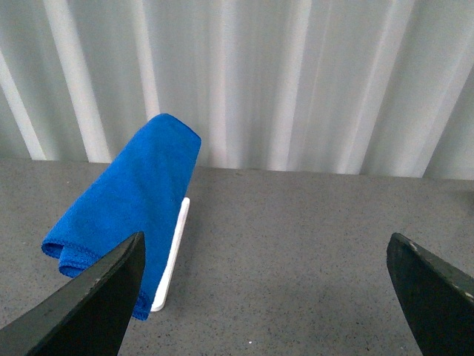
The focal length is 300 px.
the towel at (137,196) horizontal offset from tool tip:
Left 124 millimetres.
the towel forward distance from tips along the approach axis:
212 millimetres.
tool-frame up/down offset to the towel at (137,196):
Down 116 millimetres.
